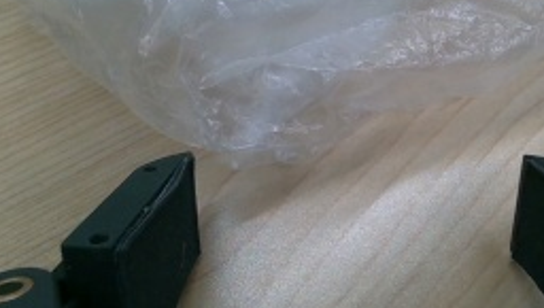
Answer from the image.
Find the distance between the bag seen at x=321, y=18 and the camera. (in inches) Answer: 3.7in, roughly.
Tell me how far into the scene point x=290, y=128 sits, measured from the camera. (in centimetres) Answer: 10.2cm or so.
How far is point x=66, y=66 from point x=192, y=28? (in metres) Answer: They're about 0.065m apart.
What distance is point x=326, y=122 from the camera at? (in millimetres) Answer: The camera is 106mm from point x=326, y=122.
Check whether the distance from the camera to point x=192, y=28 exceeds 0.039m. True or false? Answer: True.
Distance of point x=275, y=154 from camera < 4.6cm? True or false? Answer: False.
